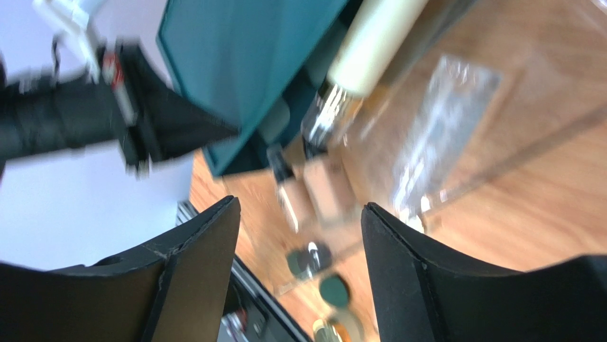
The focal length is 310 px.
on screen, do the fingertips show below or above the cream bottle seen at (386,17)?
below
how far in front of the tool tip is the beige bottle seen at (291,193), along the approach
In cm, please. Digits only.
10.8
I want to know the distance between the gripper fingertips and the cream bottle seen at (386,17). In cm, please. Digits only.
16.7
